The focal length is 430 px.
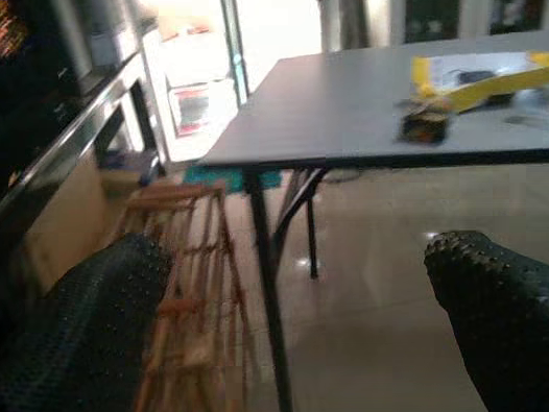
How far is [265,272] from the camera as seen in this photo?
2.262ft

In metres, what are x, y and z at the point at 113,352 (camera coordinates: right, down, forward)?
(-0.027, 0.025, 0.070)

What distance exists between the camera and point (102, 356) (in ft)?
0.219

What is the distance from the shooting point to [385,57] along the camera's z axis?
87.4cm

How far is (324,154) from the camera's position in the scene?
532mm

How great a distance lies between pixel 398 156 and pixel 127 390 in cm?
46.7

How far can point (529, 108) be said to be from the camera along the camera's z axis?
531 millimetres

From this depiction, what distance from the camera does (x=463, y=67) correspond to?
59.7cm

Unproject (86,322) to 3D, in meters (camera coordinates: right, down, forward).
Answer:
(-0.030, 0.019, 0.066)

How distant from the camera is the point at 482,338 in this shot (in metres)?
0.078

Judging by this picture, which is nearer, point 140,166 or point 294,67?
point 294,67

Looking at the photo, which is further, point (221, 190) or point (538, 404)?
point (221, 190)

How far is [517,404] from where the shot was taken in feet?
0.225

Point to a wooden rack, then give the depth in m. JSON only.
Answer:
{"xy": [191, 321], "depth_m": 0.672}

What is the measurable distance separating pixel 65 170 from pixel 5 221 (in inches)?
8.67

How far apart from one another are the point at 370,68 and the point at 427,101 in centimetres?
31.0

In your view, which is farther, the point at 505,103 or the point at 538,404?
the point at 505,103
